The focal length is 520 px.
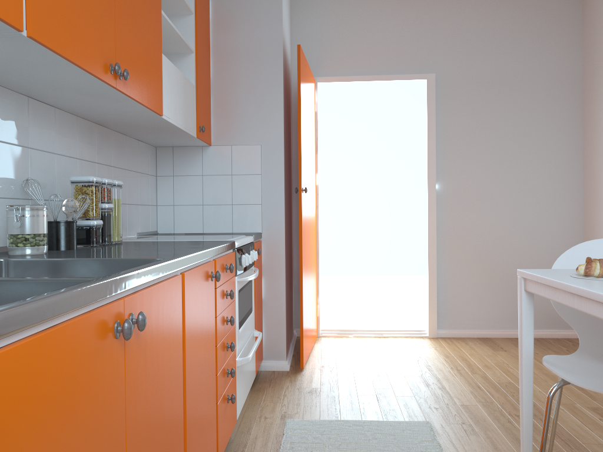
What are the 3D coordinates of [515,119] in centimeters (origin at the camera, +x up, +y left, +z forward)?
(78, -178, 404)

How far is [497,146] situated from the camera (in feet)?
13.3

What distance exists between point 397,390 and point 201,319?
5.34 feet

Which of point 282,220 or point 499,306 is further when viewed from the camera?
point 499,306

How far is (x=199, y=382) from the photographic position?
162 centimetres

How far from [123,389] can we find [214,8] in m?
2.81

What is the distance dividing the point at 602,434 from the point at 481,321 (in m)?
1.81

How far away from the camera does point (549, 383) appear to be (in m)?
2.96

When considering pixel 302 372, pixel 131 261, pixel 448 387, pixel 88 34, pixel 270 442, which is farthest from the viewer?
pixel 302 372

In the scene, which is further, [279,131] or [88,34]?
[279,131]

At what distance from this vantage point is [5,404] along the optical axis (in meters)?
0.64

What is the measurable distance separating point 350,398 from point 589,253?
1.37 metres

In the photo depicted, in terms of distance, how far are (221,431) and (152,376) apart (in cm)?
88

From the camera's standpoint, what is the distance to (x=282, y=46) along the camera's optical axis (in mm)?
3249

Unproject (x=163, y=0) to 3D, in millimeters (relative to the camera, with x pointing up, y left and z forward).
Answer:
(1143, 633, 2711)

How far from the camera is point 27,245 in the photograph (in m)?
1.54

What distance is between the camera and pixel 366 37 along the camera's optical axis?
4116 millimetres

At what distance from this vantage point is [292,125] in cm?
416

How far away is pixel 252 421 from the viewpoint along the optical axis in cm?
247

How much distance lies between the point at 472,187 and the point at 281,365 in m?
2.05

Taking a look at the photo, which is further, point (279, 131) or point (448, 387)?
point (279, 131)

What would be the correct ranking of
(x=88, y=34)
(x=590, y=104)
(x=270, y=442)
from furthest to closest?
(x=590, y=104) > (x=270, y=442) > (x=88, y=34)

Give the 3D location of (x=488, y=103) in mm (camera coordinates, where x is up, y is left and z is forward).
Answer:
(904, -1573, 4053)
